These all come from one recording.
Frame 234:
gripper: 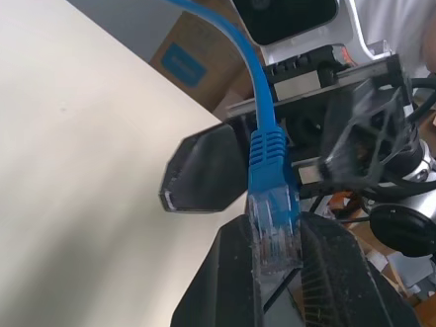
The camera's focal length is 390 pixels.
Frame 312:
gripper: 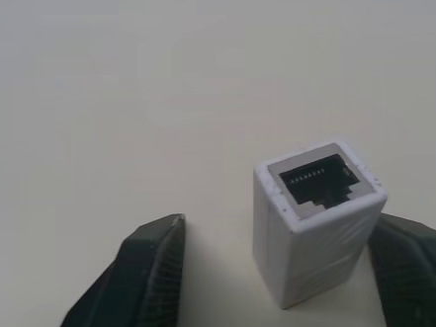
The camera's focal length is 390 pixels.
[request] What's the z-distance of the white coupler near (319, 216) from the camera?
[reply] Estimated at 71 millimetres.
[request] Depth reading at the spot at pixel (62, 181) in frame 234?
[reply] Roughly 287 millimetres from the viewpoint.
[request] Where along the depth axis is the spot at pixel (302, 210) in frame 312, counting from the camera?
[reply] Depth: 72 millimetres.
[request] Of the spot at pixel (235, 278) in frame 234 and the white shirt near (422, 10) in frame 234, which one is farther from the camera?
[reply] That's the white shirt near (422, 10) in frame 234.
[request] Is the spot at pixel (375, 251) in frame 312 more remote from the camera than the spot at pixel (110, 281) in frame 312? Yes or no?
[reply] yes
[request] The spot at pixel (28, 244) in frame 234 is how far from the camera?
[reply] About 232 millimetres from the camera.
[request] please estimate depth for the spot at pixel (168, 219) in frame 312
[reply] I'd say 99 millimetres.
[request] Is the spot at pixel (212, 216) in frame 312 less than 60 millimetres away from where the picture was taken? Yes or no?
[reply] no
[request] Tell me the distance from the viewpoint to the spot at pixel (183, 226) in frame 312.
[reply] Maybe 101 millimetres.
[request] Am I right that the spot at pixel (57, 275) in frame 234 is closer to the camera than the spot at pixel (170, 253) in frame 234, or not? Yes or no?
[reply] yes
